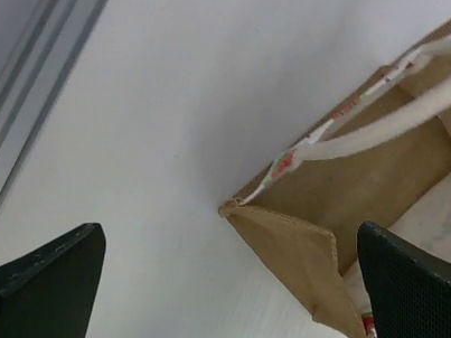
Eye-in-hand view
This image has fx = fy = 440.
sideways offset the canvas bag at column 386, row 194 vs gripper
Give it in centimeters.
right by 15 cm
Depth estimate for the canvas bag, please. Give it in centimeters.
41 cm
